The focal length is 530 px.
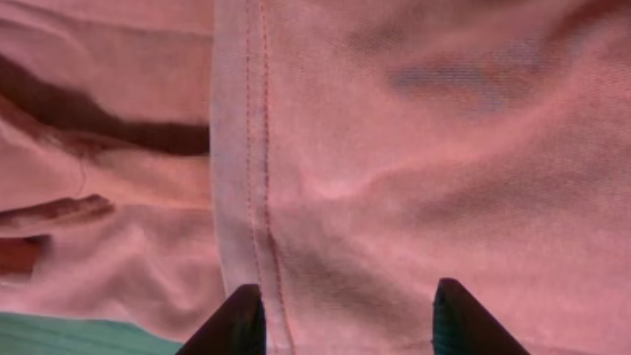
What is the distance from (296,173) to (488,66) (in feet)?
0.226

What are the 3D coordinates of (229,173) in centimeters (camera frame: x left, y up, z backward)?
(2.8, 0.2, -17.5)

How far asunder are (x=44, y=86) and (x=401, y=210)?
13.7 cm

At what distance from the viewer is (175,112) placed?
18.6 cm

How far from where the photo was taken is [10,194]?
194 millimetres

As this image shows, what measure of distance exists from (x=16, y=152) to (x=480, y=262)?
0.528 feet

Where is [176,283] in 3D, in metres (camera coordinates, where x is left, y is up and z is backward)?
(0.055, -0.042, -0.218)

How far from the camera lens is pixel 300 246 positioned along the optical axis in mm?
184

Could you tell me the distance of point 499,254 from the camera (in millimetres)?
164

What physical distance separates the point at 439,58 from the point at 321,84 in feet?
0.114

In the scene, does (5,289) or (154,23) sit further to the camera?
(5,289)

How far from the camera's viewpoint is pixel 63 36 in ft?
0.621

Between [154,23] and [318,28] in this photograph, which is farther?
[154,23]

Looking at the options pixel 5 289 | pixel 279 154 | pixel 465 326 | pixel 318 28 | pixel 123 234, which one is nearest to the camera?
pixel 465 326

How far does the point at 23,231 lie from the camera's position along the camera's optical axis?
8.05 inches

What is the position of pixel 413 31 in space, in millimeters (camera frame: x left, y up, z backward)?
(-27, 39, -137)

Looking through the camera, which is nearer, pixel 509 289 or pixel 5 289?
pixel 509 289

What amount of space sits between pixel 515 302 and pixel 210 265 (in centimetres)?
11.3

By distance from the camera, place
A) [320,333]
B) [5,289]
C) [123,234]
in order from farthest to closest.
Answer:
[5,289] > [123,234] > [320,333]

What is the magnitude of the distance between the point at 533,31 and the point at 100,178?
14.6cm

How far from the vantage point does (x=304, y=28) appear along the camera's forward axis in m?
0.146

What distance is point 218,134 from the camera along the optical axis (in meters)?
0.169

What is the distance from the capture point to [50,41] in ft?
0.627
